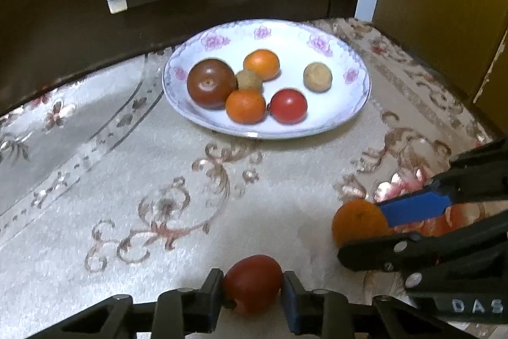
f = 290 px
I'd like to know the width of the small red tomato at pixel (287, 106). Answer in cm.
2.9 cm
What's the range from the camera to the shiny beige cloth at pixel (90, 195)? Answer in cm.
20.3 cm
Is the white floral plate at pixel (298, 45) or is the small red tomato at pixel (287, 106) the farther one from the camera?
The white floral plate
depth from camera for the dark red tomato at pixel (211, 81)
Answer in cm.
21.2 cm
